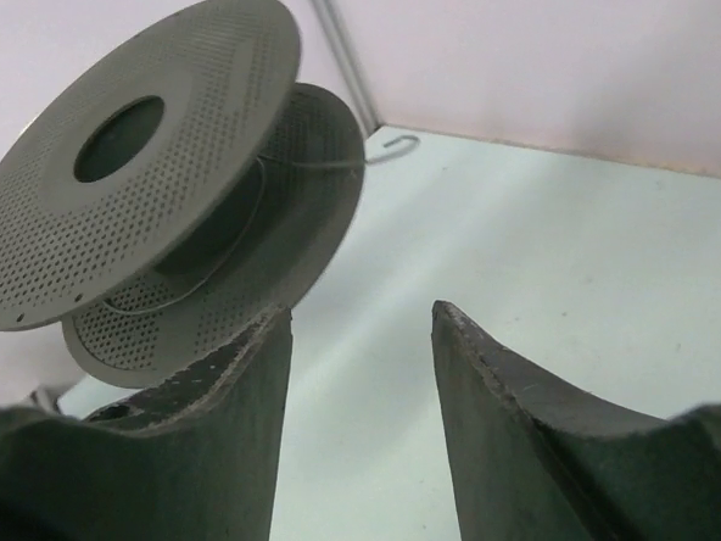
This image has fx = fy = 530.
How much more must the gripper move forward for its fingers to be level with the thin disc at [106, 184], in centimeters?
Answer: It's 7.8 centimeters.
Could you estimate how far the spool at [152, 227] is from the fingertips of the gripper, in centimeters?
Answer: Estimated at 8.8 centimeters.
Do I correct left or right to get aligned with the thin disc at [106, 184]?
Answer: I'm going with left.
